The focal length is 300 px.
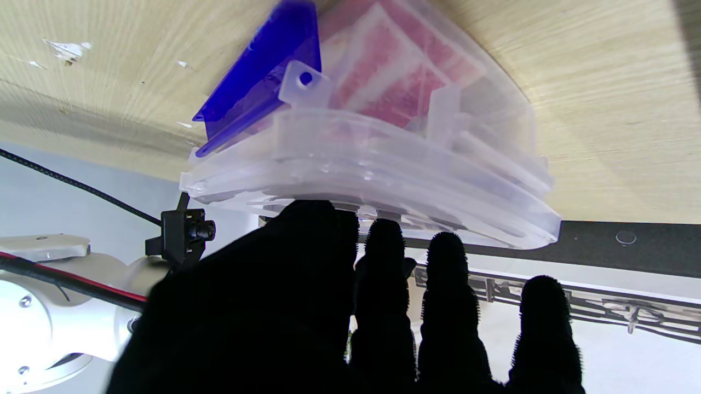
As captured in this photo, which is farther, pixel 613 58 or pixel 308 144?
pixel 613 58

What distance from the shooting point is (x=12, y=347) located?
0.665 ft

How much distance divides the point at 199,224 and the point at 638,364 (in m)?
0.54

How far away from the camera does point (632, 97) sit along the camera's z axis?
143 millimetres

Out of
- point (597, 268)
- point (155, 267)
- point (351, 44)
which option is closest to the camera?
point (351, 44)

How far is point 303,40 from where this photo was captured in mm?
103

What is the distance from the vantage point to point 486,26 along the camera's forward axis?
0.12 metres

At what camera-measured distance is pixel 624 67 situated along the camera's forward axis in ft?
0.41

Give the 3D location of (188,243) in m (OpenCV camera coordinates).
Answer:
(-0.141, 0.037, 0.249)

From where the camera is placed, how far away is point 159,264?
0.810ft

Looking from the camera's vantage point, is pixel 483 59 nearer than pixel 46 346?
Yes

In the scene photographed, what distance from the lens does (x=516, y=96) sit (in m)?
0.14

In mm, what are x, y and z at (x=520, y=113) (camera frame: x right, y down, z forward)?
(81, -42, 150)

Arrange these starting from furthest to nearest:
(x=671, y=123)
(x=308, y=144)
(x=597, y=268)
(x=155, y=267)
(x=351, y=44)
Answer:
(x=597, y=268) → (x=155, y=267) → (x=671, y=123) → (x=351, y=44) → (x=308, y=144)

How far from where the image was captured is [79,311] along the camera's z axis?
0.686 ft

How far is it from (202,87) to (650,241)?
0.54m

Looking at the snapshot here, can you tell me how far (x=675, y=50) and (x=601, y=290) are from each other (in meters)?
0.41

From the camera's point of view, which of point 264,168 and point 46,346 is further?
point 46,346

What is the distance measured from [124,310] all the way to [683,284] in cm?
58.8

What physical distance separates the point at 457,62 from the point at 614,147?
0.15 meters

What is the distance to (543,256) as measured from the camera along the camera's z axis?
462mm

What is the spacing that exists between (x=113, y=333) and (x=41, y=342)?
45 mm

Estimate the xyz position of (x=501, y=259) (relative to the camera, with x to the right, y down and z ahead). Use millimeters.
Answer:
(240, 103, 499)
